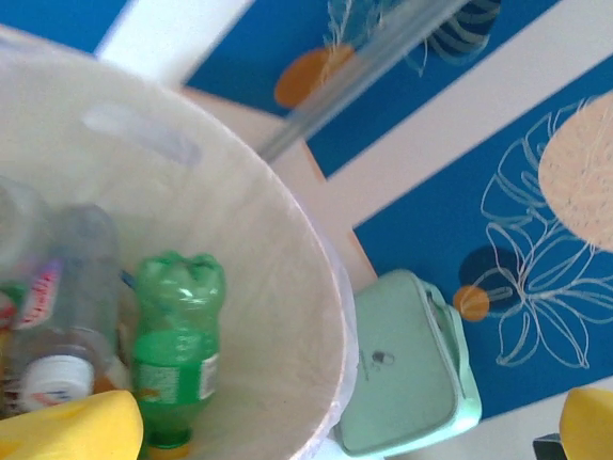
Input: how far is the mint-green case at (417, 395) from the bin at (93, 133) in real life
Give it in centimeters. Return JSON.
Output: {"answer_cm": 51.5}
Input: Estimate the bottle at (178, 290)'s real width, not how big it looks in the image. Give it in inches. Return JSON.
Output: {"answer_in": 2.2}
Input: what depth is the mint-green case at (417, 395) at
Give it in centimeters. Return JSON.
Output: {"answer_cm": 61.0}
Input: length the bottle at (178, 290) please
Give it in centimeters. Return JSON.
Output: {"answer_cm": 14.3}
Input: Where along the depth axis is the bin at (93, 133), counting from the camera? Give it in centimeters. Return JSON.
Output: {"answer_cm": 29.3}
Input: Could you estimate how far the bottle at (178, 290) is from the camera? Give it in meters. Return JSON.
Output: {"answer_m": 0.283}
